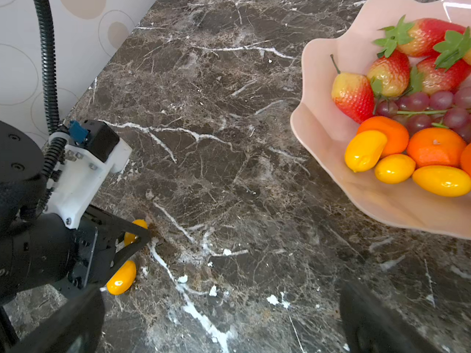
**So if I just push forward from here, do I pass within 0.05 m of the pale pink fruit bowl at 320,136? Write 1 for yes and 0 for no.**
0

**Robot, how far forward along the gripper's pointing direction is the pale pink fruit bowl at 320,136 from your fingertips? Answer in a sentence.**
The remaining forward travel before the fingers are even with the pale pink fruit bowl at 320,136 is 16.7 cm.

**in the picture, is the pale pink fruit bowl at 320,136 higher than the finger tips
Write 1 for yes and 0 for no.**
1.

